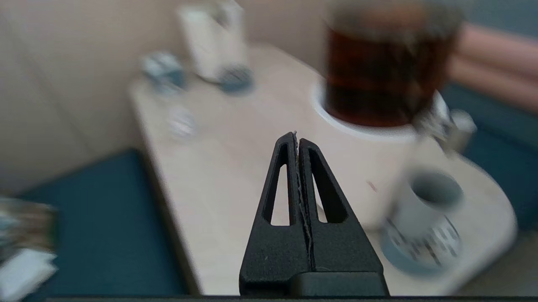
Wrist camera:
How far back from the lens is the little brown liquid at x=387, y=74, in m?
0.345

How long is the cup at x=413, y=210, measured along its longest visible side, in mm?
130

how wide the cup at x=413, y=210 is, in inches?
3.0

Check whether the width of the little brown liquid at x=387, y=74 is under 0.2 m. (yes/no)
yes

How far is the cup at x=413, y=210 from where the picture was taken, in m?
0.415

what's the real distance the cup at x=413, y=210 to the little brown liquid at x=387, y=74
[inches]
8.4

